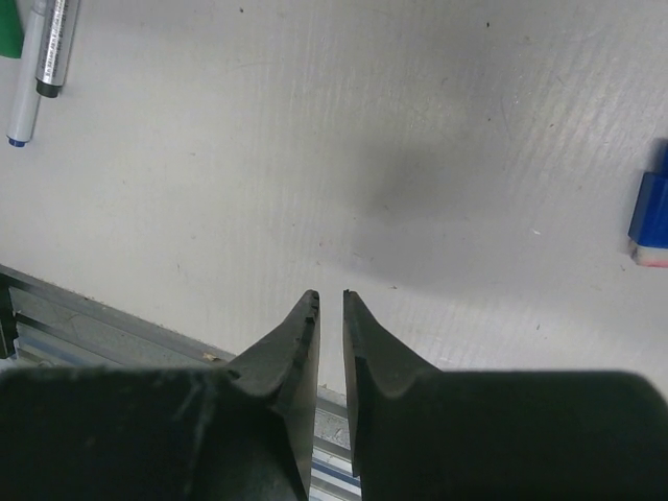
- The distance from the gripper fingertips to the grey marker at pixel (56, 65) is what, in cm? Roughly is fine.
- Roughly 17 centimetres.
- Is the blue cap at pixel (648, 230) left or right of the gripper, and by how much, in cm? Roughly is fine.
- Right: 10 centimetres.
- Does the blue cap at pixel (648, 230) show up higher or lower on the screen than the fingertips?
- Higher.
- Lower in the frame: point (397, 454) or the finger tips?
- Point (397, 454).
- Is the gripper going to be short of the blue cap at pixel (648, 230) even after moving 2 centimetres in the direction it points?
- Nope.
